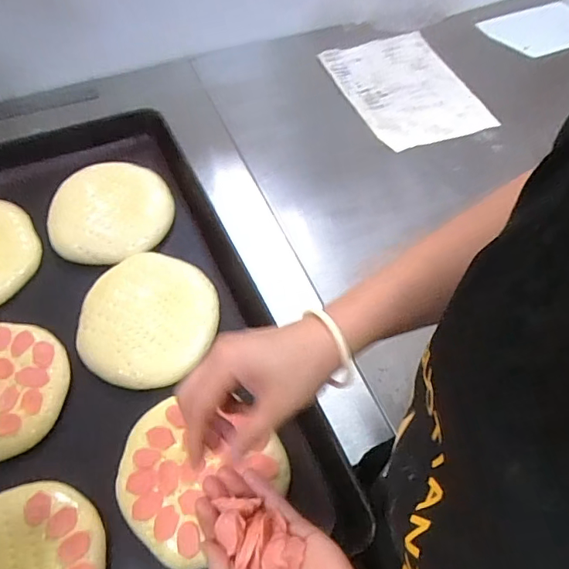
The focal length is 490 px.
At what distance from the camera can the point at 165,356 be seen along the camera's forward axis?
493 millimetres

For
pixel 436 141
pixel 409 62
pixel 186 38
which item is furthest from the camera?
pixel 186 38

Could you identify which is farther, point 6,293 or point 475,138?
point 475,138

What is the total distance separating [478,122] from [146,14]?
0.591 meters

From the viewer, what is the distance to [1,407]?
444 mm

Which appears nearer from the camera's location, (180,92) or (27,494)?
(27,494)

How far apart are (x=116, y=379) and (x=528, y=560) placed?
414 mm

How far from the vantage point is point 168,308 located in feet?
1.715

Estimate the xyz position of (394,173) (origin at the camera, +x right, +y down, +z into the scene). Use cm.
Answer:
(15.1, -15.0, 69.3)

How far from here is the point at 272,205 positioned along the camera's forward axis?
643 millimetres

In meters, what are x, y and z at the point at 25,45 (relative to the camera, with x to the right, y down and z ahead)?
(-0.412, -0.376, 0.785)

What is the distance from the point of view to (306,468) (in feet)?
1.437

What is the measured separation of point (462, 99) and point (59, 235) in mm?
628

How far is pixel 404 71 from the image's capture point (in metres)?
0.844

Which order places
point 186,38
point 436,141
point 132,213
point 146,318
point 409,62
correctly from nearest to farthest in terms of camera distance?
point 146,318 < point 132,213 < point 436,141 < point 409,62 < point 186,38

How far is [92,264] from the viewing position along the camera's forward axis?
22.38 inches

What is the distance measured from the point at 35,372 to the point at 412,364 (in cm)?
38.1

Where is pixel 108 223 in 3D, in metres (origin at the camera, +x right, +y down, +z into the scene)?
(-0.209, -0.070, 0.573)

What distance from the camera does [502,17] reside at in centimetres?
98.5

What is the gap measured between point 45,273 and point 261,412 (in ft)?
1.244

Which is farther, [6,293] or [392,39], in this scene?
[392,39]

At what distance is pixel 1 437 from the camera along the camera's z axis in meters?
0.428

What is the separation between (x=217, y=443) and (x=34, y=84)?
0.806 m
